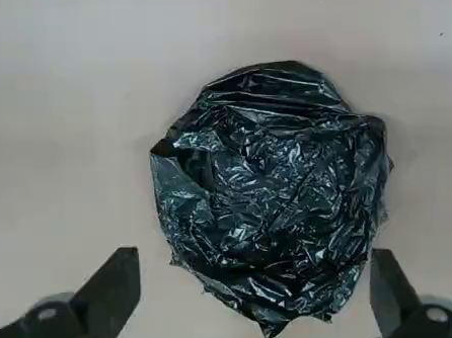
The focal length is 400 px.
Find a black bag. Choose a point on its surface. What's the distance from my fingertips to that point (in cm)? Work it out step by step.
Where the fingertips would meet: pixel (257, 255), depth ≈ 15.6 cm
Black bag: pixel (272, 193), depth ≈ 57.5 cm
Ahead = object depth - fingertip depth = 57.5 - 15.6 = 41.9 cm
Right of the fingertips ≈ -0.1 cm
Down from the fingertips ≈ 4.5 cm
Straight-line distance = √(ahead² + right² + down²) = √(41.9² + (-0.1)² + 4.5²) = 42.1 cm
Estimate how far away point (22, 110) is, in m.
0.563
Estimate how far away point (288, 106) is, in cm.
52.1
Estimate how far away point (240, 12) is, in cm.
53.4
